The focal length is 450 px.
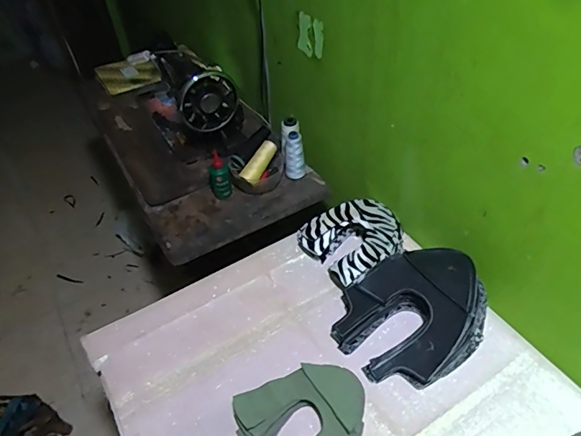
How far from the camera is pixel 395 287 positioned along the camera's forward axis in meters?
0.754

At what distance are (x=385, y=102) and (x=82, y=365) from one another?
4.532 ft

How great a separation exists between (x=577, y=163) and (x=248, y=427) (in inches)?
21.51

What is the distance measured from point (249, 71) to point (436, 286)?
3.121 ft

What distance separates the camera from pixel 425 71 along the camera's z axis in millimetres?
713

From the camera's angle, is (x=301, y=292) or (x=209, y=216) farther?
(x=209, y=216)

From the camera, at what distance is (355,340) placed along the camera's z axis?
75.1cm

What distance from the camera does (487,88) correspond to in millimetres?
614

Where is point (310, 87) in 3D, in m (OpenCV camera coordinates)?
(0.046, -0.305, 1.057)

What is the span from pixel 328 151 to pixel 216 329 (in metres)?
0.497

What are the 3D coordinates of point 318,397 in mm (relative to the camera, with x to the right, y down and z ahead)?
(40, 260, 657)

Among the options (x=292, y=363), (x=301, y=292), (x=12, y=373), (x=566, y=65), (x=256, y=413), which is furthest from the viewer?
(x=12, y=373)

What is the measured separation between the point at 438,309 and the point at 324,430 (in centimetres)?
25.5

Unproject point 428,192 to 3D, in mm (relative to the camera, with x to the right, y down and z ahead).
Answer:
(253, -47, 832)

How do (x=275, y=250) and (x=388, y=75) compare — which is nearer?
(x=388, y=75)

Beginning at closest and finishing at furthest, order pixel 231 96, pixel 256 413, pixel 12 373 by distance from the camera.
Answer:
1. pixel 256 413
2. pixel 231 96
3. pixel 12 373

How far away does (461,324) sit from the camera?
2.254ft

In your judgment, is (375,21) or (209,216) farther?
(209,216)

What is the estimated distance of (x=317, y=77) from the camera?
1.022 m

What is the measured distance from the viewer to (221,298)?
82.8cm

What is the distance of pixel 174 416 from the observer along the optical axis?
689 mm

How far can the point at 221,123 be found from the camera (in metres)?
1.089

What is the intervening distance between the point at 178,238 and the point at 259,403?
0.446 m
